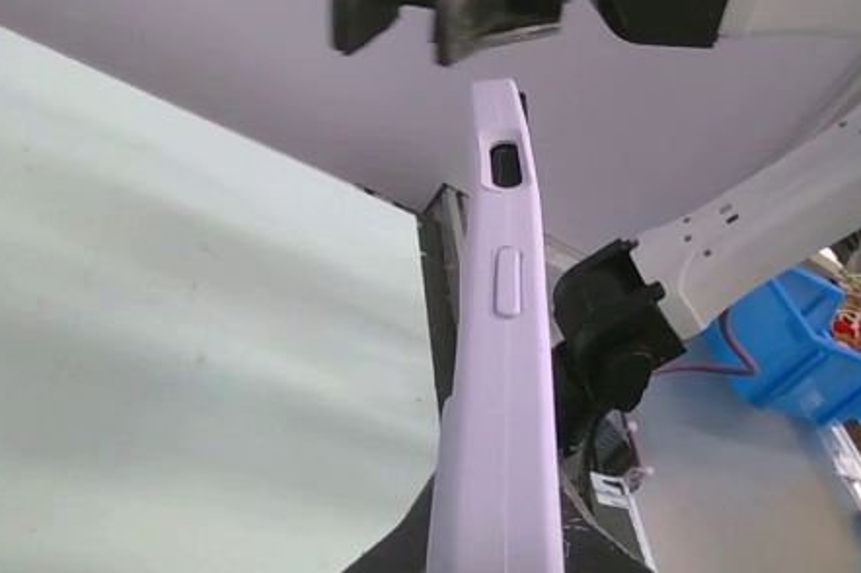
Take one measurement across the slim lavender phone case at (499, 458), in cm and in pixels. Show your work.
Real size: about 1.3 cm
Edges: (439, 458), (556, 458)
Size in pixels = 556 - 439 = 117 px
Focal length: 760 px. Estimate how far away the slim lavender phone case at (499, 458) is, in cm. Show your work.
Depth = focal length * real size / size in pixels = 760 * 1.3 / 117 = 8.4 cm
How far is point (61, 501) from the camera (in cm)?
33.9
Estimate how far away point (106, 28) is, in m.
0.630
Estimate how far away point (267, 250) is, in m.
0.551
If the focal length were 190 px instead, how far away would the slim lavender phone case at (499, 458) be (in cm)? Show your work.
Depth = focal length * real size / size in pixels = 190 * 1.3 / 117 = 2.1 cm
